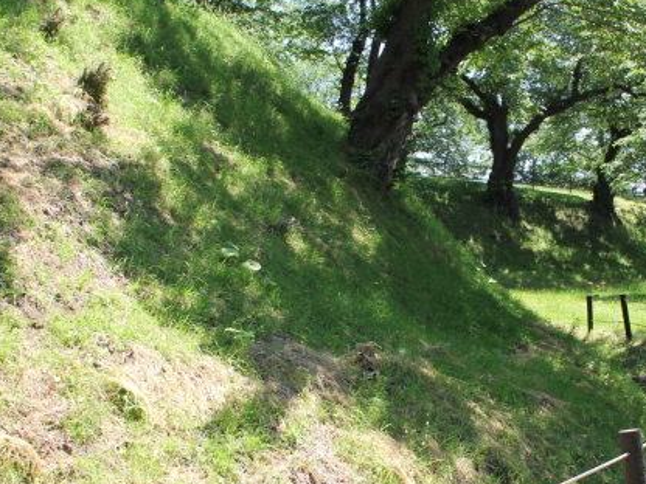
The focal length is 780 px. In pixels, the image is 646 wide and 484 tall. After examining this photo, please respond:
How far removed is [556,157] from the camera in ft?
146

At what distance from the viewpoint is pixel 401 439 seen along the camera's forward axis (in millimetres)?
6821

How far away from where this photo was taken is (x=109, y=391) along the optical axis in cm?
575

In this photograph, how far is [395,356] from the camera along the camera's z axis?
8.28 m

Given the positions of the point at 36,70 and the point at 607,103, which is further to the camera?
the point at 607,103

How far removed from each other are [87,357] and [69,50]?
5676mm

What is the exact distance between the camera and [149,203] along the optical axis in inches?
337

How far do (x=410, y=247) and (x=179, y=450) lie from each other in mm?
7832

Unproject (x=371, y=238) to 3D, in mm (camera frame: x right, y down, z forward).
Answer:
(762, -54, 11949)

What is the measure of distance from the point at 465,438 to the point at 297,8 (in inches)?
959

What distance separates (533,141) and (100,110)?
41.3 m

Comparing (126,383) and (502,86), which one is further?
(502,86)

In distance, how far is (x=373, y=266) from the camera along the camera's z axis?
36.6ft

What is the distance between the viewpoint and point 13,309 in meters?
6.10

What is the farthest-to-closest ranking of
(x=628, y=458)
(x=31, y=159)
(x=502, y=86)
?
(x=502, y=86), (x=31, y=159), (x=628, y=458)

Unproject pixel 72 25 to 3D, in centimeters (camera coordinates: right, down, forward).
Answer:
(-333, -289, 1110)

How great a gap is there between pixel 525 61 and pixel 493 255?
737 cm

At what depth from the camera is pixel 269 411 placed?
20.6 ft

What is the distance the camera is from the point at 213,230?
29.4 ft

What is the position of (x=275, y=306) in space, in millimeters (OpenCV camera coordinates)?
(-483, 679, 8216)

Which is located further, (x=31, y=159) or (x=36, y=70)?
(x=36, y=70)

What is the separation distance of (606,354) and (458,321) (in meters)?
4.68

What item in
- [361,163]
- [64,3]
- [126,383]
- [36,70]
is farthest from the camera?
[361,163]
